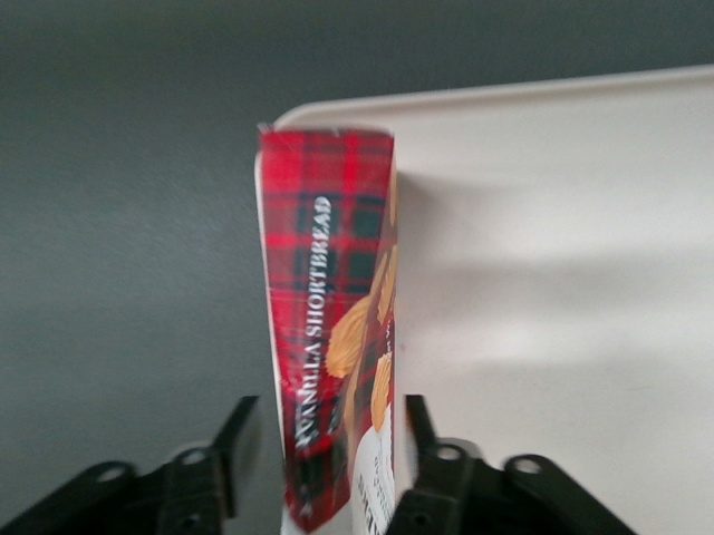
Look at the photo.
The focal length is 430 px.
Prompt: Determine whether the slim dark red cookie box located at (330, 368) is positioned farther from the camera than point (688, 352).
Response: No

Prompt: From the viewpoint of this shot, is point (453, 293) under 10 cm away?
Response: No

Prompt: Need depth of point (202, 38) from the camera. Use cm.
Response: The range from the camera to point (202, 38) is 22.4 cm.

Prompt: Could you estimate how far point (59, 303) is from the camera (cm)?
Response: Point (59, 303) has a depth from the camera of 23.9 cm.

Prompt: point (30, 86) further than 40 cm from cam
Response: No

Prompt: Estimate depth: point (28, 49). Use cm.
Response: The camera is separated from point (28, 49) by 23.0 cm.

Prompt: Could you estimate how far point (500, 247) is from the camera (cm)?
Response: The camera is separated from point (500, 247) by 22.1 cm.

